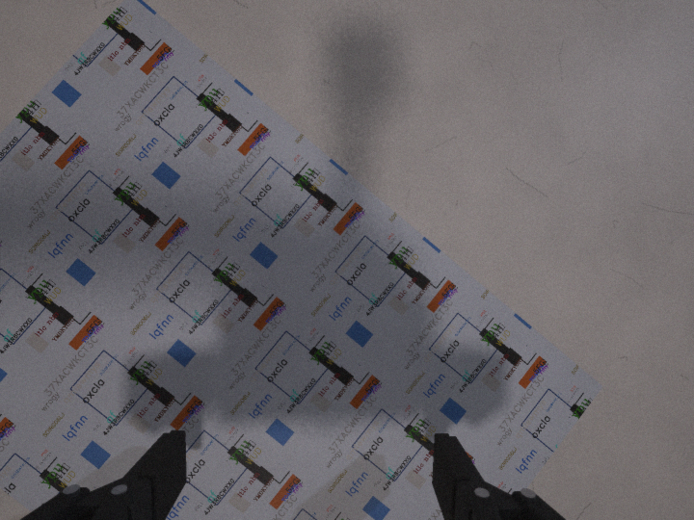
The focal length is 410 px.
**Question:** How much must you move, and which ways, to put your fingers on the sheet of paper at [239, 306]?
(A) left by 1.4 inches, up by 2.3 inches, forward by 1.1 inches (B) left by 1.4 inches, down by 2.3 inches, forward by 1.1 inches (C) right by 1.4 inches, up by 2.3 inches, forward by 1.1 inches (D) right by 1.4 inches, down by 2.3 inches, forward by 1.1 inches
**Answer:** A

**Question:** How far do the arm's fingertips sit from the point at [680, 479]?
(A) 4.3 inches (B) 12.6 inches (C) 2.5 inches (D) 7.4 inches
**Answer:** D

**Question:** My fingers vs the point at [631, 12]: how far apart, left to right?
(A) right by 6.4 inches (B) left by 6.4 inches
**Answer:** A

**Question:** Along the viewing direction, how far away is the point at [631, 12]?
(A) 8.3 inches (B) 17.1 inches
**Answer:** A

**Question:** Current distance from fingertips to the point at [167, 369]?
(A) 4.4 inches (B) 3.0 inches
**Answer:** B

